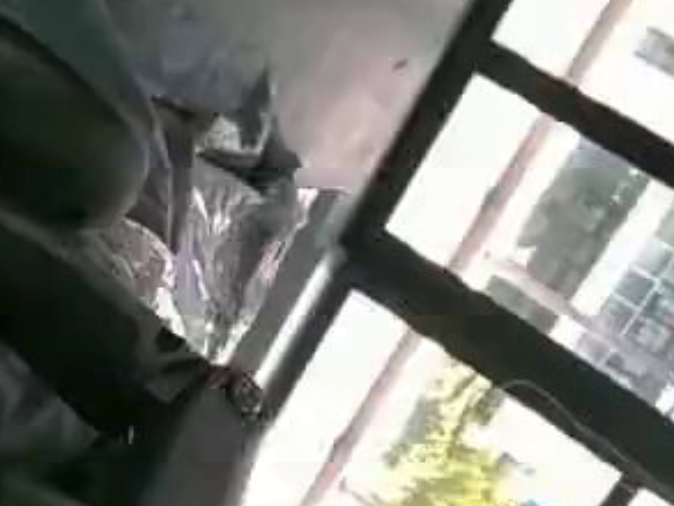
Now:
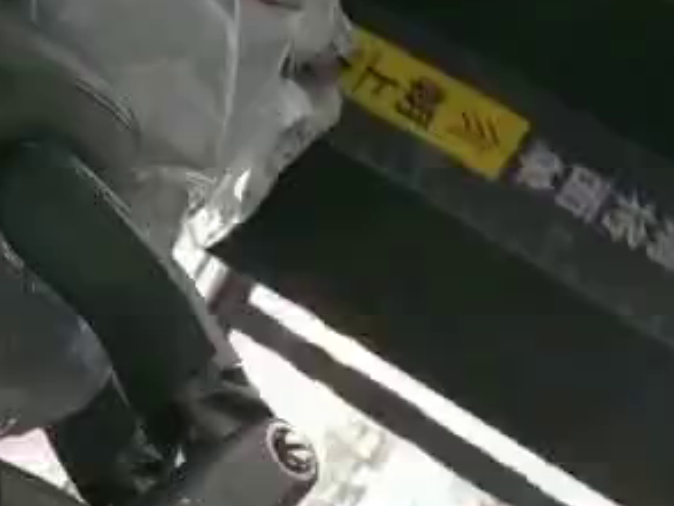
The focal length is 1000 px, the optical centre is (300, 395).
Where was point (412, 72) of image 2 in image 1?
out of view
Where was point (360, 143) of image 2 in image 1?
out of view
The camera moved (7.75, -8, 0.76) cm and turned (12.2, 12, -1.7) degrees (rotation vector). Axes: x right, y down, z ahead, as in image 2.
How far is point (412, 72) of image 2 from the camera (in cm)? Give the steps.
In image 1: out of view, so can't triangulate
Depth by eye ≈ 32.1 cm
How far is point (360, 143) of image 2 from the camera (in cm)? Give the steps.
In image 1: out of view, so can't triangulate
Depth by eye ≈ 32.4 cm
